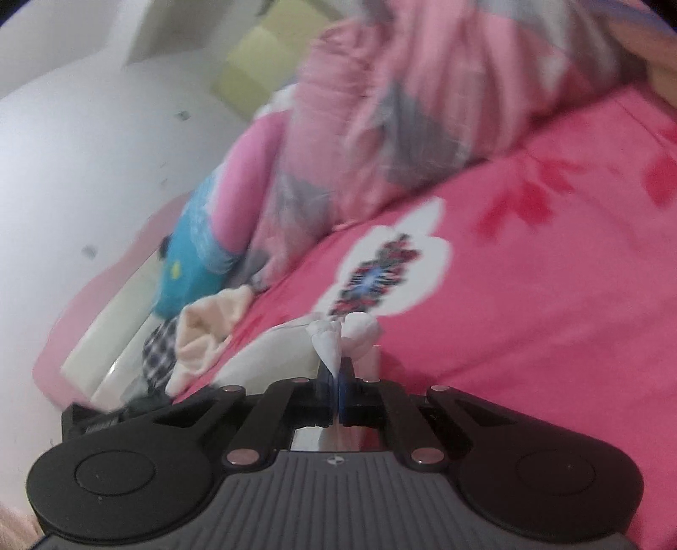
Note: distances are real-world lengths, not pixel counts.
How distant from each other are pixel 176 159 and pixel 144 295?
3.087 feet

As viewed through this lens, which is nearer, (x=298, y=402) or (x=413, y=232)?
(x=298, y=402)

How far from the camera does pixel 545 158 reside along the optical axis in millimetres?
240

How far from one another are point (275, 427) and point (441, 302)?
194 mm

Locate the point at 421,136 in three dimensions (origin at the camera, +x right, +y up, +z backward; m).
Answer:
(0.106, 0.191, -0.350)

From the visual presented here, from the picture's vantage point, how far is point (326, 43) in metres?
0.489

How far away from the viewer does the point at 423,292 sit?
0.868 feet

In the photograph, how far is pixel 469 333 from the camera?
188 millimetres

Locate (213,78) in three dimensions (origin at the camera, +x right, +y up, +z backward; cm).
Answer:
(-102.6, 176.7, -206.4)

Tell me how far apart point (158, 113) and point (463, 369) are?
7.600 ft

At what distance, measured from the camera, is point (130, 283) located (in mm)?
1219

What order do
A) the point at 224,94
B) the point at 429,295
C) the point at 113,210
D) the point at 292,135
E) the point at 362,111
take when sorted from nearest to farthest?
the point at 429,295 < the point at 362,111 < the point at 292,135 < the point at 113,210 < the point at 224,94

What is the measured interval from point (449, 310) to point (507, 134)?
235 millimetres

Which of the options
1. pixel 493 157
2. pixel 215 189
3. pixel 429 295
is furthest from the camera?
pixel 215 189

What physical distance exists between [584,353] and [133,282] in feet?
5.014

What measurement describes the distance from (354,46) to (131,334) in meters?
1.321

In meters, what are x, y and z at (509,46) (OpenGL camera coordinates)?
(0.190, 0.266, -0.229)

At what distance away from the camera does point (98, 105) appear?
1.347 meters

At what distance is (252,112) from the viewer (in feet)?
6.850

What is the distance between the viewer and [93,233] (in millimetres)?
1216

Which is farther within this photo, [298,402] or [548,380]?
[548,380]

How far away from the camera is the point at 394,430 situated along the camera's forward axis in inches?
2.63

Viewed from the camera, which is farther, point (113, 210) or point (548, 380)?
point (113, 210)
